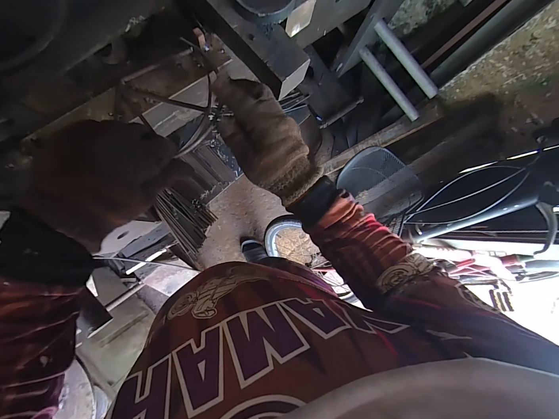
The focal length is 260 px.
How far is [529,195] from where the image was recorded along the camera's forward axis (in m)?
0.51

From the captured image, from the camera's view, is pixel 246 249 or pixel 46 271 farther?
pixel 246 249

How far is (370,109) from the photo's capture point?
44.96 inches

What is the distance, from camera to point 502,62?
2.113ft

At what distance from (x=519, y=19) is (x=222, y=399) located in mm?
931

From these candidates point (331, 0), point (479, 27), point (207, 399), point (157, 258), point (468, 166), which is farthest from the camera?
point (157, 258)

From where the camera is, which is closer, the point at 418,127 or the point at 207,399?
the point at 207,399

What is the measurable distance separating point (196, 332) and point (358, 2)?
677mm

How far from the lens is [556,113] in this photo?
2.114ft

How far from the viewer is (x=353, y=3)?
53.8cm

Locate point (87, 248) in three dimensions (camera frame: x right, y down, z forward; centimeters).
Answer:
(-17.2, 3.5, 23.5)

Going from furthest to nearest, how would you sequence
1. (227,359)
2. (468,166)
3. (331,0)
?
(468,166)
(331,0)
(227,359)

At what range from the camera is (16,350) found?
20.6 centimetres

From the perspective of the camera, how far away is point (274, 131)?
305 mm

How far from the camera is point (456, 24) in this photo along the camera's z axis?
0.73m

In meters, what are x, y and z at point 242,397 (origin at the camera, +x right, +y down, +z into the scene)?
(-0.027, 0.137, 0.191)

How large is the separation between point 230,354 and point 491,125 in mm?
928

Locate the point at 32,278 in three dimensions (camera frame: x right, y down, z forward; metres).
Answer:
(-0.194, 0.055, 0.207)

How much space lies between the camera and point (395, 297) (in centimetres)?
29.9

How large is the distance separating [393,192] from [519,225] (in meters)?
0.43

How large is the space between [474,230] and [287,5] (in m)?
0.68

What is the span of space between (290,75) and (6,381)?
15.21 inches

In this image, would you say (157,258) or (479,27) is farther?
(157,258)
